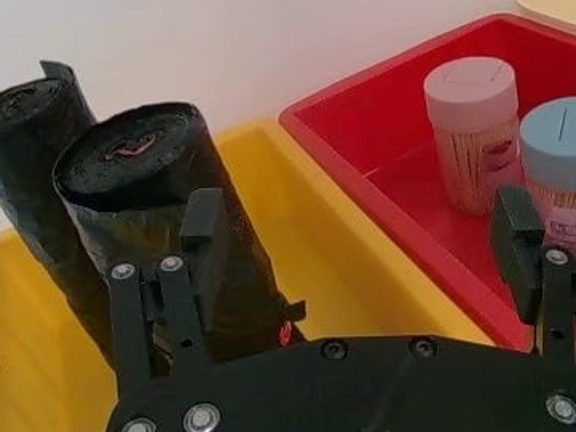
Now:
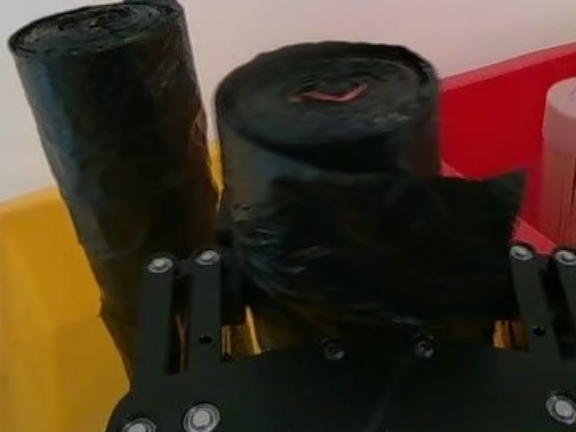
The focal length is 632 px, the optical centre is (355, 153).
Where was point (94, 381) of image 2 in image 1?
[89, 364]
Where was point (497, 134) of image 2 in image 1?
[412, 114]
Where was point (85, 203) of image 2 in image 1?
[29, 233]
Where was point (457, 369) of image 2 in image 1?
on the gripper
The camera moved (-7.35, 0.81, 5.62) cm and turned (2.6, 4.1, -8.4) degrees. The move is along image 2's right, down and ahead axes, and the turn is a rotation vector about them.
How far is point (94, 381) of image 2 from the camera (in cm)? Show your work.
Same point in image 1: (89, 364)
Lens distortion: small
Corrected for the turn = (89, 364) rotated by (-2.6, -4.1, 8.4) degrees = (-3, 358)
Disparity in x = -3 - 94 = -97 px
Pixels from centre = -3 - 355 = -358 px
Depth = (focal length · move right - pixels from centre · move ahead) / disparity = (632 · (-7.35) - (-358) · 5.62) / (-97) = (-4645.2 - (-2011.96)) / (-97) = -2633.24 / (-97) = 27.1 cm
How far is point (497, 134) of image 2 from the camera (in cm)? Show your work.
Same point in image 1: (412, 114)
Lens distortion: small
Corrected for the turn = (412, 114) rotated by (-2.6, -4.1, 8.4) degrees = (370, 148)
Disparity in x = 370 - 497 = -127 px
Pixels from centre = 370 - 355 = 15 px
Depth = (focal length · move right - pixels from centre · move ahead) / disparity = (632 · (-7.35) - 15 · 5.62) / (-127) = (-4645.2 - 84.3) / (-127) = -4729.5 / (-127) = 37.2 cm
